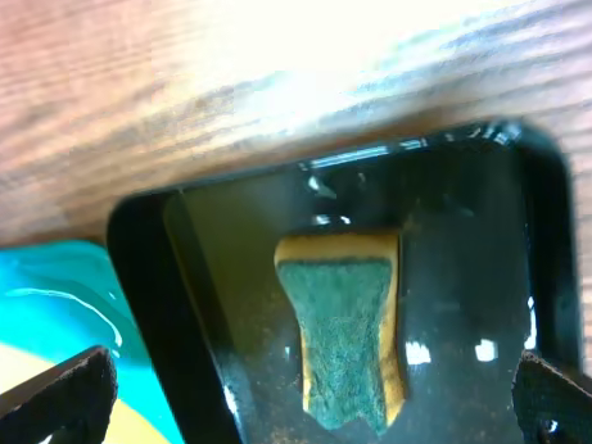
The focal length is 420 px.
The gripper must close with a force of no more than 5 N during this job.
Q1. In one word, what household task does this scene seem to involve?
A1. Cleaning

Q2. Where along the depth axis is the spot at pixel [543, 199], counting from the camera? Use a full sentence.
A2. The camera sees the spot at pixel [543, 199] at a depth of 15.8cm.

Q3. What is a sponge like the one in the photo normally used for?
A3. It is used for scrubbing and wiping things clean.

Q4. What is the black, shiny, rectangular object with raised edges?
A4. A black tray

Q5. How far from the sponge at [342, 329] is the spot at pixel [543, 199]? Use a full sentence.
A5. The spot at pixel [543, 199] and the sponge at [342, 329] are 9.9cm apart.

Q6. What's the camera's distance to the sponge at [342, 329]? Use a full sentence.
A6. The sponge at [342, 329] has a depth from the camera of 18.6cm.

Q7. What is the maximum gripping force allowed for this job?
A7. 5 N

